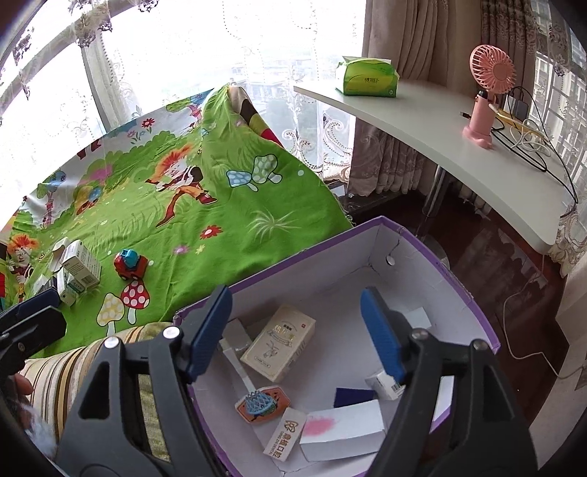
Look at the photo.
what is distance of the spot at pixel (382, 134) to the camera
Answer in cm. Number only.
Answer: 84.0
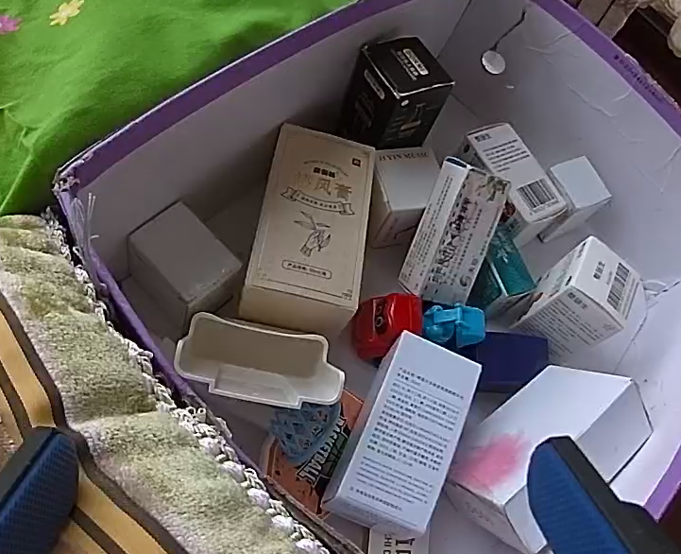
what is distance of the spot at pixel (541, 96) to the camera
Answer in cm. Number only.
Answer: 36.9
